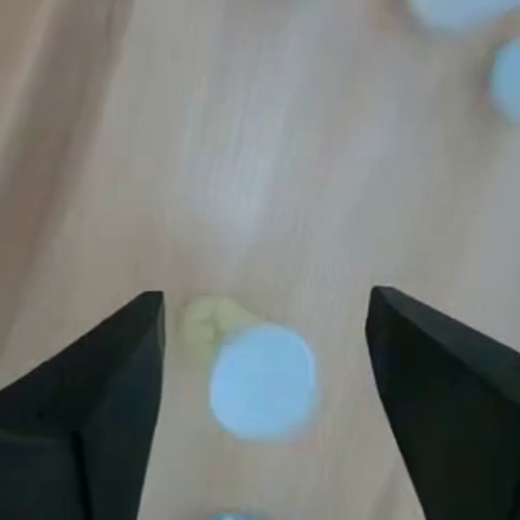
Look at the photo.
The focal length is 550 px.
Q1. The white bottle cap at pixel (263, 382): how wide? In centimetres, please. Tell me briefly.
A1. The real-world width of the white bottle cap at pixel (263, 382) is close to 2.4 centimetres.

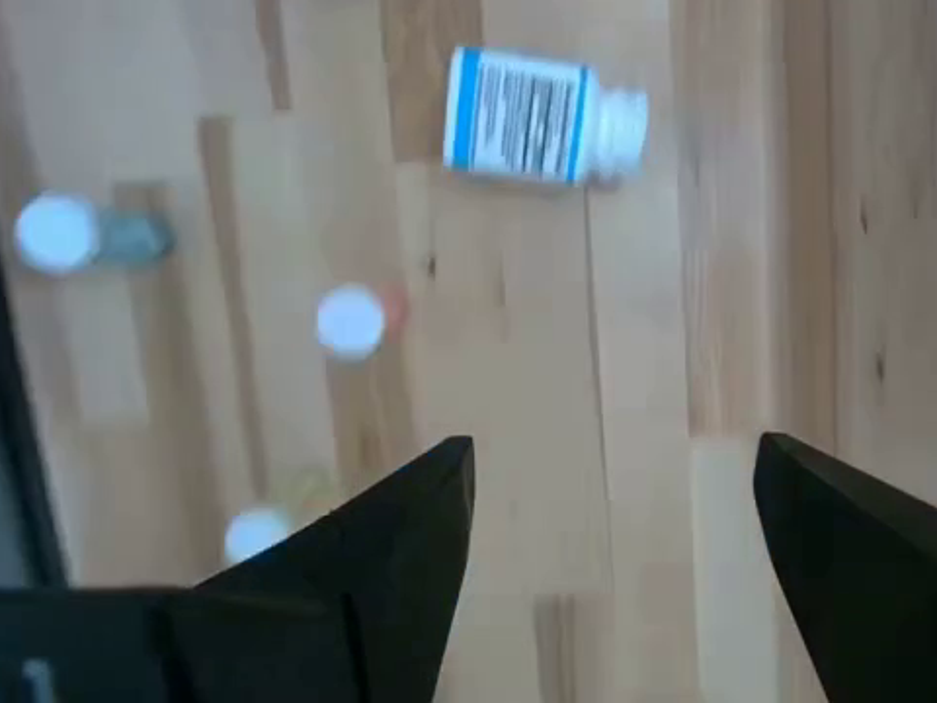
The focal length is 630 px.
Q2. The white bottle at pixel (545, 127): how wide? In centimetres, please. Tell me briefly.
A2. The real-world width of the white bottle at pixel (545, 127) is close to 4.7 centimetres.

